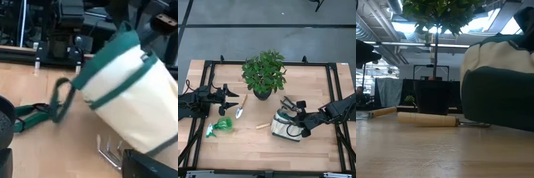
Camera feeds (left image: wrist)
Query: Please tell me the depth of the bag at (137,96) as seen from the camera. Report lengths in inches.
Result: 12.9 in
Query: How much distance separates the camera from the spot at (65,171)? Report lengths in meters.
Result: 0.348 m
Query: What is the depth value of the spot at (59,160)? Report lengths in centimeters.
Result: 36.8 cm
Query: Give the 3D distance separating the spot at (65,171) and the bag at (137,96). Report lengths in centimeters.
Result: 13.3 cm
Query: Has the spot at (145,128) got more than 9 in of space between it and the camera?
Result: Yes
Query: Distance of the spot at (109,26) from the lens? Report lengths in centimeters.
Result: 120.5 cm
